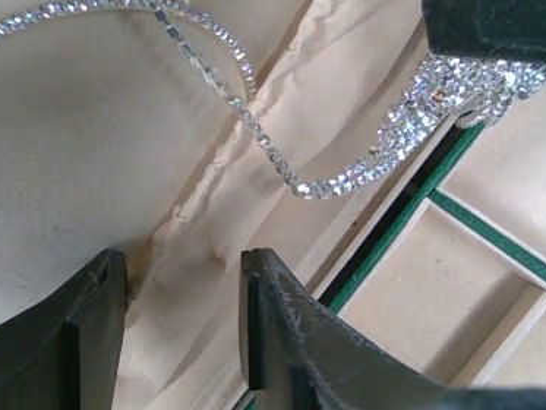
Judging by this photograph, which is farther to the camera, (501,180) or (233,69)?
(501,180)

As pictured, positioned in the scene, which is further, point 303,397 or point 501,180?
point 501,180

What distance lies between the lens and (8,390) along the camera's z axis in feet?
0.226

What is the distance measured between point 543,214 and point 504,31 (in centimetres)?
9.8

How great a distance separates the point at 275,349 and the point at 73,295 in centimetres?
3.8

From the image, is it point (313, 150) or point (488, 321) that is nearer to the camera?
point (313, 150)

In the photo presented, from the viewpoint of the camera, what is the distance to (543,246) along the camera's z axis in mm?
190

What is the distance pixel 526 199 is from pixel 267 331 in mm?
111

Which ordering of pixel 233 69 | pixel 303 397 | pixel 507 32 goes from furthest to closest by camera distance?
pixel 233 69 → pixel 507 32 → pixel 303 397

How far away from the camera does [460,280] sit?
193 mm

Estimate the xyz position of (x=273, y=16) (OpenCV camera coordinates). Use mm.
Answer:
(0, -39, 128)

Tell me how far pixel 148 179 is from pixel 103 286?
0.025m

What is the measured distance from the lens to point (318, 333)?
97mm

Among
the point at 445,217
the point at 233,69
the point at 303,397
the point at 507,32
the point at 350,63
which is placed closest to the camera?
the point at 303,397

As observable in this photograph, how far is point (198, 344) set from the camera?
0.566ft

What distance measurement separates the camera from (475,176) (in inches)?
7.53

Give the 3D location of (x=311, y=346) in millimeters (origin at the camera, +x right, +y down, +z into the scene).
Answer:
(5, 20, 91)

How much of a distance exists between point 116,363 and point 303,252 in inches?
2.57

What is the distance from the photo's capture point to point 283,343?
94 millimetres

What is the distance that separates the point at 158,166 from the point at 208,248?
0.033m

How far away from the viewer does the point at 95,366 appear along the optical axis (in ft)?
0.362

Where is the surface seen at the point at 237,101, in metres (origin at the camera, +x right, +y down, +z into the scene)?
(-0.007, -0.021, 0.127)

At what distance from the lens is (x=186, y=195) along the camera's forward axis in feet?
0.472
